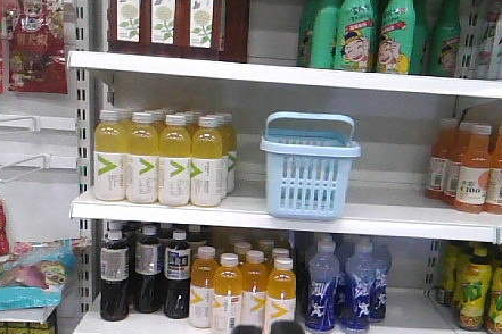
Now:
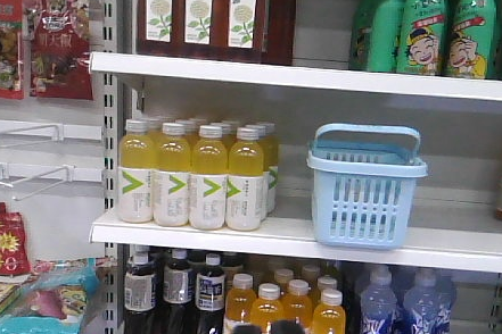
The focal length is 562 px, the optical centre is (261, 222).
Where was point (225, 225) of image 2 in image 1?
[190, 201]
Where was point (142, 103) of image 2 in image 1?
[112, 97]
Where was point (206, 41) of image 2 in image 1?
[170, 41]
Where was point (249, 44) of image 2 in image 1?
[208, 44]
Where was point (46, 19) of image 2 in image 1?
[23, 21]
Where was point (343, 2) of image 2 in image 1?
[291, 8]
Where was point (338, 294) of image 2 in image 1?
[289, 261]
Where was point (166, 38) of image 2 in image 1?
[135, 38]
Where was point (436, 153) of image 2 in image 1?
[374, 141]
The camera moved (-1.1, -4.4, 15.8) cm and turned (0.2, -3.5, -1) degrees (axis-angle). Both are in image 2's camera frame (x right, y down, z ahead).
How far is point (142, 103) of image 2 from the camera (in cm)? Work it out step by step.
In image 1: (112, 97)
Lens distortion: small
With the camera's turn undone = (112, 97) rotated by (-0.2, 3.5, 1) degrees = (150, 99)
Parallax in x = 150 − 142 = 8 px, too small to triangulate
Depth ≈ 128.3 cm
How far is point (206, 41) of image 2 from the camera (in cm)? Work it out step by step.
In image 1: (170, 41)
Lens distortion: small
With the camera's turn undone = (170, 41) rotated by (-0.2, 3.5, 1) degrees = (208, 43)
Parallax in x = 208 − 206 = 2 px, too small to triangulate
Depth ≈ 94.4 cm
